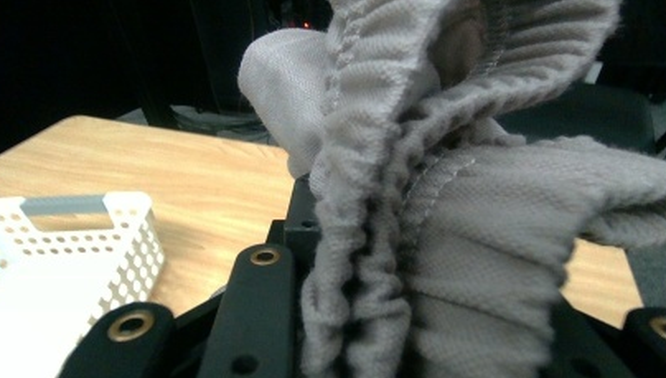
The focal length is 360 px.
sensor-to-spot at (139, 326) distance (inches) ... 2.6
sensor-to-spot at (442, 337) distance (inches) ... 2.5
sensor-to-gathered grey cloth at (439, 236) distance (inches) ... 2.5
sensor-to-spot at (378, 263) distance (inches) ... 2.4
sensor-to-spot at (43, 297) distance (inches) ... 12.8
